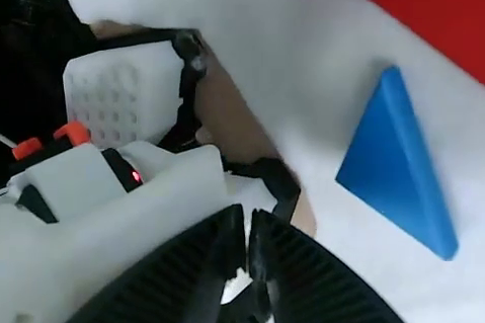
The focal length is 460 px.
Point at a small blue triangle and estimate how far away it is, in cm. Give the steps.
Position in the image: (396, 162)
Endpoints: (345, 189), (432, 159)
Size in the image = √((432 - 345)² + (189 - 159)²) = 92 px
True size ≈ 2.4 cm
Depth = focal length × true size / size in the image = 460 × 2.4 / 92 = 12.0 cm
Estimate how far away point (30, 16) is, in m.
0.198
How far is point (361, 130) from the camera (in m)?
0.113
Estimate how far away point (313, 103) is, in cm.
12.7
